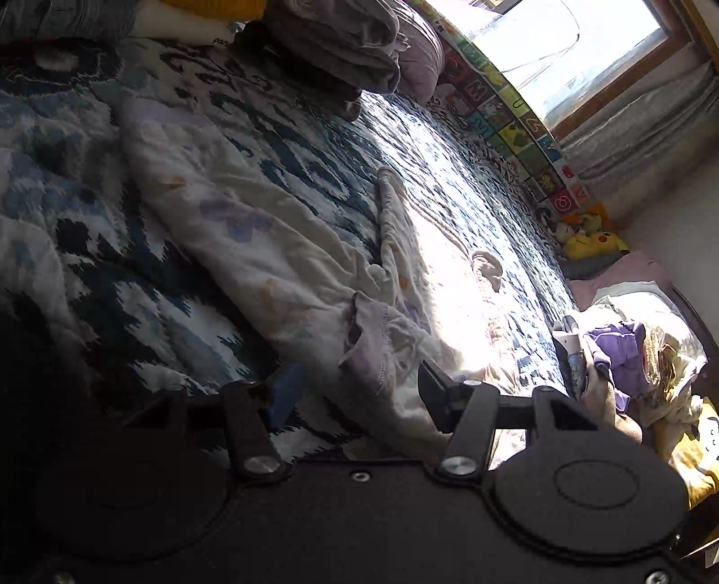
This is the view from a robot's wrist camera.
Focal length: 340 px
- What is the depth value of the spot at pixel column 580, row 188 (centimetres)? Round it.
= 159
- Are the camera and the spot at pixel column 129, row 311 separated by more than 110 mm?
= yes
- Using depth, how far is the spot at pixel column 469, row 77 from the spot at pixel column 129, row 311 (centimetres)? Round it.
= 183
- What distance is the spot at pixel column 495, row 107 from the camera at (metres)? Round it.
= 1.49
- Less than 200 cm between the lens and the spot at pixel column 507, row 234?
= yes
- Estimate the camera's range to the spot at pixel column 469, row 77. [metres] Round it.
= 1.42
